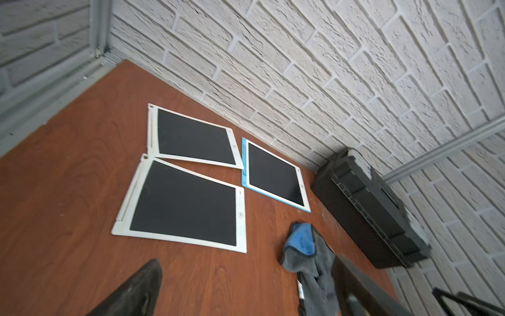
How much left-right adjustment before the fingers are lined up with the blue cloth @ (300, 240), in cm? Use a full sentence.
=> To be in line with the blue cloth @ (300, 240), the fingertips should slide 13.4 centimetres to the right.
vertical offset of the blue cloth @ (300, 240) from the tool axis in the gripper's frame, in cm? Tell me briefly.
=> Go 28.3 centimetres down.
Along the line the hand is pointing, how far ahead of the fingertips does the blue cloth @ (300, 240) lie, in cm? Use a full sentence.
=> The along-axis distance from the fingertips to the blue cloth @ (300, 240) works out to 25.9 centimetres.
